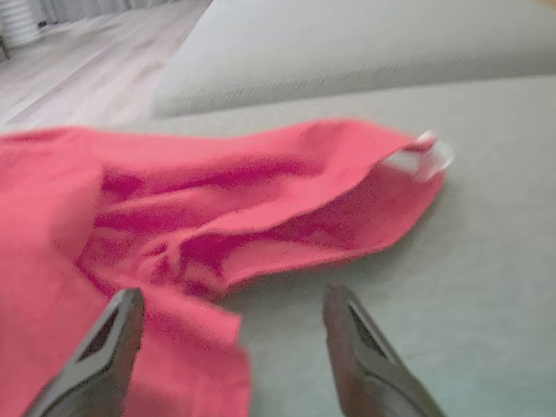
Query: What depth does the camera see the spot at <195, 218> at (cm)?
Result: 19.5
Query: What is the distance between the camera and the spot at <492, 84> (cm)?
Result: 33.7
Query: Using depth, how far is the spot at <518, 265> from the spot at <250, 199> (cm)?
Result: 11.0
